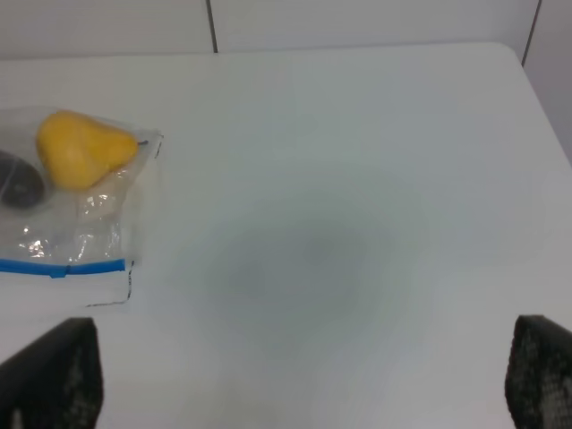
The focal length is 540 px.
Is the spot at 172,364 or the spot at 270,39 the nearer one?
spot at 172,364
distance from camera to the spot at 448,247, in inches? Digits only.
18.4
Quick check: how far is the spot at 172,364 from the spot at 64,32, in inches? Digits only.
19.0
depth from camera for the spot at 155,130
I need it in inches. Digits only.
23.9
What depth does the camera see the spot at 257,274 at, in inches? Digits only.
18.2
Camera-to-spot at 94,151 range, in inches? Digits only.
19.1
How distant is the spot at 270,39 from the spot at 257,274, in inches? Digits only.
13.9
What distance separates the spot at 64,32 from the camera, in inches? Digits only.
27.1
